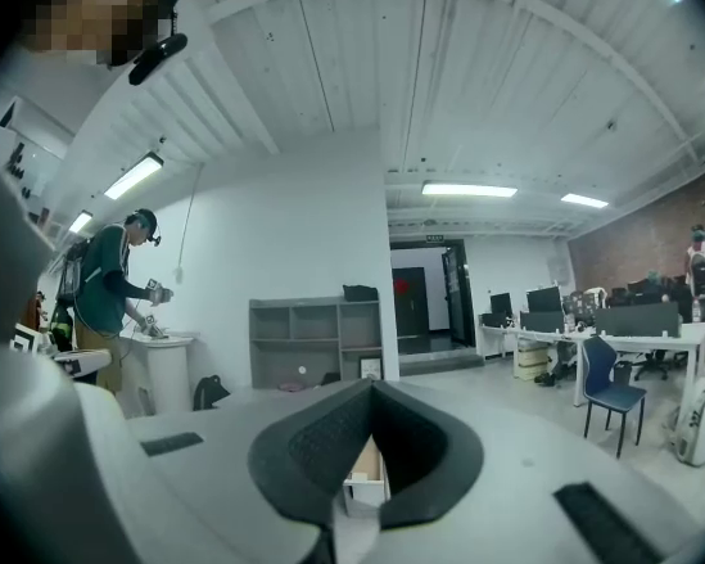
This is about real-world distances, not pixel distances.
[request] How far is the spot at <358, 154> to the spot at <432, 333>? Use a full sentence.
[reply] In the real scene, the spot at <358, 154> and the spot at <432, 333> are separated by 415 cm, point to point.
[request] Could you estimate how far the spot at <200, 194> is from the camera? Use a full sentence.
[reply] The camera sees the spot at <200, 194> at a depth of 163 cm.
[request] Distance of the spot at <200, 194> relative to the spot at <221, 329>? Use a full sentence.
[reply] The segment joining the spot at <221, 329> and the spot at <200, 194> has a length of 140 cm.
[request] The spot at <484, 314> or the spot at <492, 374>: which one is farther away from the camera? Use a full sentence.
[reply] Between the spot at <484, 314> and the spot at <492, 374>, the object deeper in the scene is the spot at <484, 314>.
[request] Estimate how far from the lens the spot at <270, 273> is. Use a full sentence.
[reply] Looking through the camera, the spot at <270, 273> is about 138 cm away.
